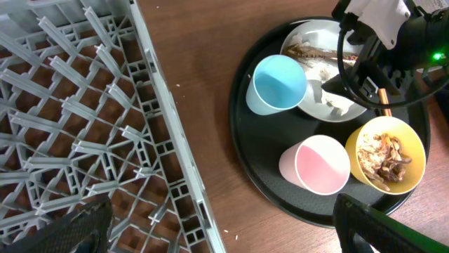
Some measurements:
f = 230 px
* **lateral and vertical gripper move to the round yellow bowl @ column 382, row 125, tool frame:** right: 10.3 in, down: 3.6 in
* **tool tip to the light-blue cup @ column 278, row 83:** 11.4 in
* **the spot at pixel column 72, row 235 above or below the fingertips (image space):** below
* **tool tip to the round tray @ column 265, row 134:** 11.5 in
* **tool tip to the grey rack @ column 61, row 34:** 13.6 in
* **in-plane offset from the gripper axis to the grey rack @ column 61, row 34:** left: 8.7 in, up: 2.0 in
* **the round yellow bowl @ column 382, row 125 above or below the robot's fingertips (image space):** above
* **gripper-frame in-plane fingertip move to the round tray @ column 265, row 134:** right: 2.7 in, down: 4.2 in
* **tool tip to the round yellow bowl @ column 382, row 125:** 15.2 in
